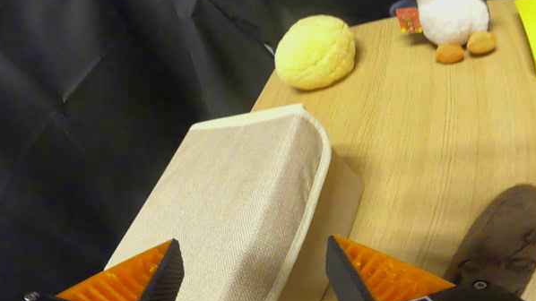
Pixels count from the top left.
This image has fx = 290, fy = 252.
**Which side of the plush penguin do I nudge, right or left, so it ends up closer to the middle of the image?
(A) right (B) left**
(A)

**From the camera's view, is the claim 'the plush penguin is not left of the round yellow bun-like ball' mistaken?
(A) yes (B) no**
(B)

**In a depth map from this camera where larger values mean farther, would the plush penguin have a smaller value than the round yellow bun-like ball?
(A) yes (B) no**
(A)

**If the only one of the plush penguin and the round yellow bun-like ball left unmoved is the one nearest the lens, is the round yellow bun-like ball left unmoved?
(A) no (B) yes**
(A)

